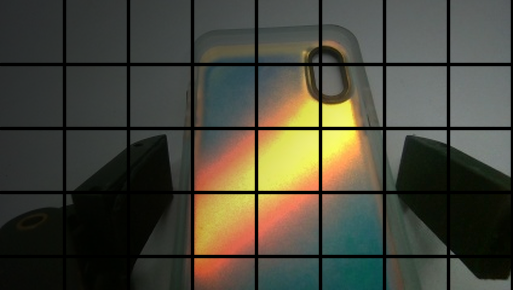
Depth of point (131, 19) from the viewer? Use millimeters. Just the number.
140
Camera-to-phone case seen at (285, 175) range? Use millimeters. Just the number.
101
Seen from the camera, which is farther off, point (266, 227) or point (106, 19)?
point (106, 19)
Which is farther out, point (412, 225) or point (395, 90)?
point (395, 90)
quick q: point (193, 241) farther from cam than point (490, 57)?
No
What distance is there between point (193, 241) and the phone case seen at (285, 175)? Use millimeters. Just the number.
41
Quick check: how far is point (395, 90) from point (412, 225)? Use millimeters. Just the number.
59
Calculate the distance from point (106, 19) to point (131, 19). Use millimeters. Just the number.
14
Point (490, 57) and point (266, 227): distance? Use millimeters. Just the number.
135
